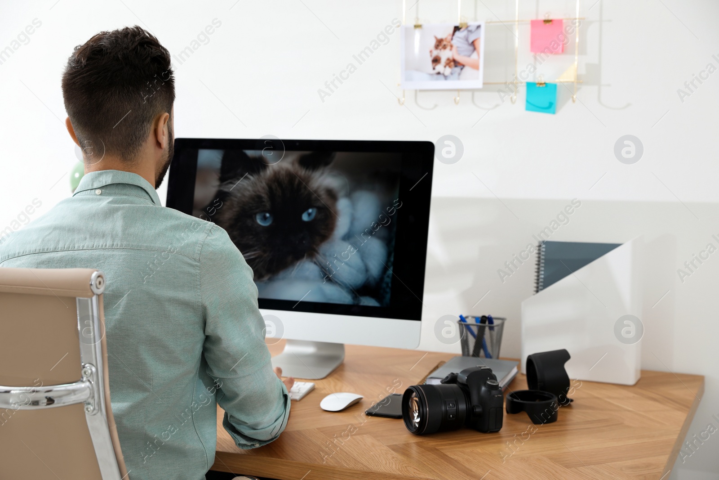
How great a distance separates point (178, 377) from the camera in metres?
0.80

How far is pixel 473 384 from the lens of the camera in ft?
3.26

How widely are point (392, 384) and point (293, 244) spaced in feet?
1.23

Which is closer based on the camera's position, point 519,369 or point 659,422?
point 659,422

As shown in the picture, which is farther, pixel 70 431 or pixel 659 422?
pixel 659 422

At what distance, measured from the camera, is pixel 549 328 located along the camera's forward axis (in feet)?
4.21

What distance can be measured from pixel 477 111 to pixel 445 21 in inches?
9.9

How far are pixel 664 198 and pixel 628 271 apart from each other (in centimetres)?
30

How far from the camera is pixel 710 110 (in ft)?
4.41

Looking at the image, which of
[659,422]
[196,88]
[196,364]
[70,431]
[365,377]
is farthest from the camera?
[196,88]

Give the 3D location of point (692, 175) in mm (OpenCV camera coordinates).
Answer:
(802, -155, 1366)

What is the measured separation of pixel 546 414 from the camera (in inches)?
40.4

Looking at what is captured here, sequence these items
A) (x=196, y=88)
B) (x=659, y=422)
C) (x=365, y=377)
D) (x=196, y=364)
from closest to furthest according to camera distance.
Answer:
(x=196, y=364) → (x=659, y=422) → (x=365, y=377) → (x=196, y=88)

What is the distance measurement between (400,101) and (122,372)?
1076 millimetres

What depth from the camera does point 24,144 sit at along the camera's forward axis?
1.90 m

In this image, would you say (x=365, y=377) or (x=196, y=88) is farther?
(x=196, y=88)

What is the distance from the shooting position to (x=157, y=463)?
80 centimetres

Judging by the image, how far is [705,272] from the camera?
54.2 inches

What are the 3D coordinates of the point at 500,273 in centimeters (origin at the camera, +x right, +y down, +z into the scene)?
(38, 9, 153)

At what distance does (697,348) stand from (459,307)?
1.91 feet

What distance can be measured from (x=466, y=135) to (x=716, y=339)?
2.60ft

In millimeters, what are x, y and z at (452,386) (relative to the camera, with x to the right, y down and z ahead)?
(163, 257, 996)

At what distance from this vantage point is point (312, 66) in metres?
1.64
